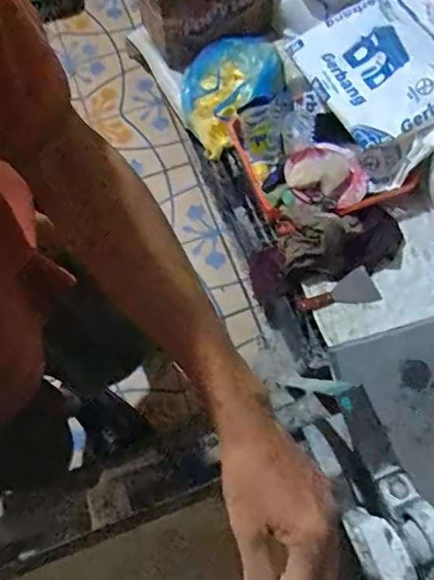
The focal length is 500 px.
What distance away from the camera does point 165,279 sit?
13.81 inches

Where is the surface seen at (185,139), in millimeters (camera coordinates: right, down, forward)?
(-98, -468, 1554)

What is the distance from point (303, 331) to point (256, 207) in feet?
1.151

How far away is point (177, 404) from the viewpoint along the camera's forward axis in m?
1.273

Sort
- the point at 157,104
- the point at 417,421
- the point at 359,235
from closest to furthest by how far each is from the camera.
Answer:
1. the point at 417,421
2. the point at 359,235
3. the point at 157,104

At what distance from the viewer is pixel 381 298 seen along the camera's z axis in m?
1.265

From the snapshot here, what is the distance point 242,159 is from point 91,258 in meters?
1.017

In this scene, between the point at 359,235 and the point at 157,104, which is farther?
the point at 157,104

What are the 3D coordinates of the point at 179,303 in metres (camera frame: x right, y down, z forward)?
(-0.026, 0.009, 0.350)

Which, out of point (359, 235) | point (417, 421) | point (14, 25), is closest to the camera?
point (14, 25)

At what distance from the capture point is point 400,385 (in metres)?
1.186

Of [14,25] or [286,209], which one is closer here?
[14,25]

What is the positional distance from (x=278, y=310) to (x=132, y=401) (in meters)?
0.444

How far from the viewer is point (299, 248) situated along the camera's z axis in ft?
3.948

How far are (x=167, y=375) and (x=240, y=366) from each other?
0.962 meters

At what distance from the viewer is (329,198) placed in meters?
1.252

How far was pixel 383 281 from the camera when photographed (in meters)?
1.286

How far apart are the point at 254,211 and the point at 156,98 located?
0.550 metres

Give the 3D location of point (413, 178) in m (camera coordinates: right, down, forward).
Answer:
(0.493, -0.280, 1.252)

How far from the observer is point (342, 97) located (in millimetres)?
1283

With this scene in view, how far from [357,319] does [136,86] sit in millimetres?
1020

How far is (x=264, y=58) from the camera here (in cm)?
139.2

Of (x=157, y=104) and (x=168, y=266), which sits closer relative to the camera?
(x=168, y=266)
